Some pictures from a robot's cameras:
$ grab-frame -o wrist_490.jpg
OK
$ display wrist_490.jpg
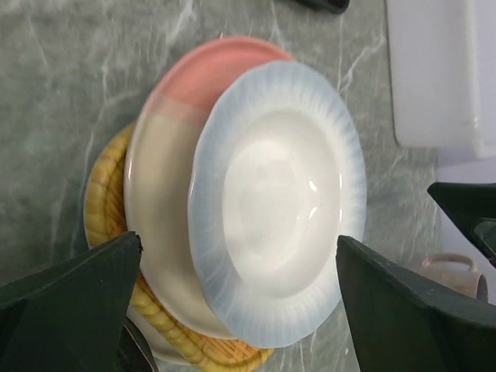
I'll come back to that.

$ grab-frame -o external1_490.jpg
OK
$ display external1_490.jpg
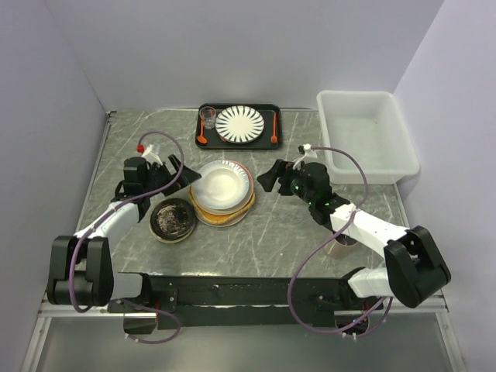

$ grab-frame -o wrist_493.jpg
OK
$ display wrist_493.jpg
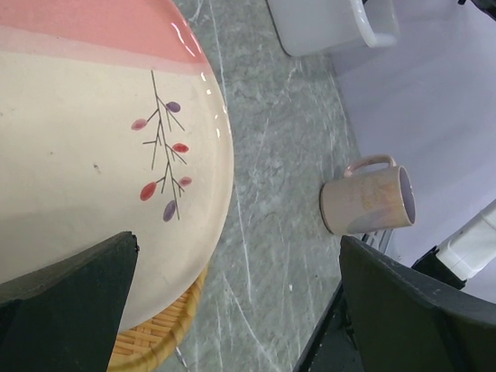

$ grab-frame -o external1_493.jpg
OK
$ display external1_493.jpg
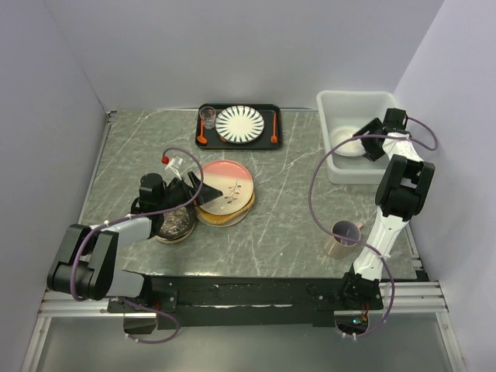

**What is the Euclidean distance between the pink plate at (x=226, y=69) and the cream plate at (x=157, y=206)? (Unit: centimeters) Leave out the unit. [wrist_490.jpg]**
10.0

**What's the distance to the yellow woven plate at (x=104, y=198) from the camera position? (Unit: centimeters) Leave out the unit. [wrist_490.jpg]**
18.5

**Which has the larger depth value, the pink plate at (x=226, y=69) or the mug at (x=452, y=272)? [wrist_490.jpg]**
mug

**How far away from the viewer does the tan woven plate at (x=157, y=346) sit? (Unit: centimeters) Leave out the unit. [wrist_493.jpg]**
19.6

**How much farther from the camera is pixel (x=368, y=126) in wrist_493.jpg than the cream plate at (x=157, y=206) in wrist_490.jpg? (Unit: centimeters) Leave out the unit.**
57.2

